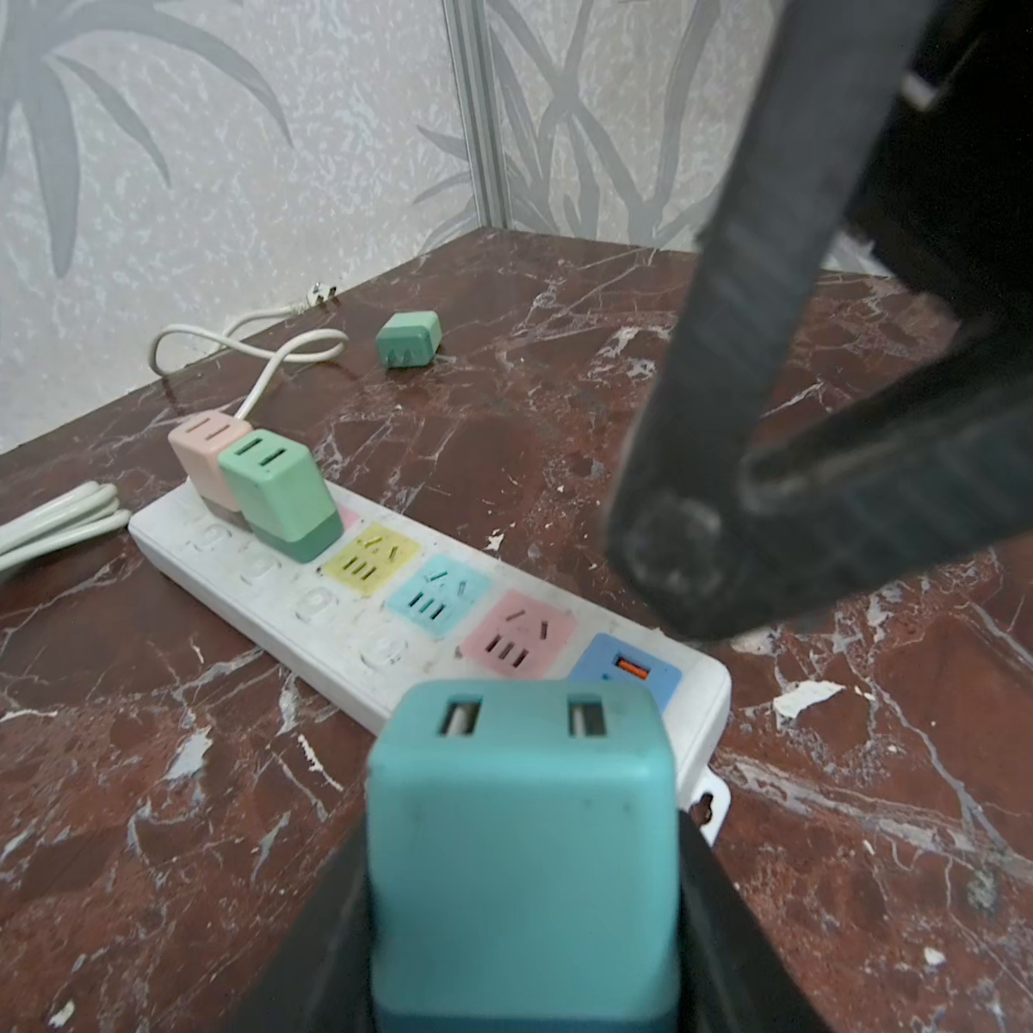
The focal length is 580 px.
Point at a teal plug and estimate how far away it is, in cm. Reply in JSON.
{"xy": [518, 776], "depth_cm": 7.1}
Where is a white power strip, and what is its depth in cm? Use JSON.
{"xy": [404, 608], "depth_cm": 23.8}
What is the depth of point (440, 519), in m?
0.324
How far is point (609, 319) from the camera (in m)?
0.491
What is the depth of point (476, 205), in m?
0.765
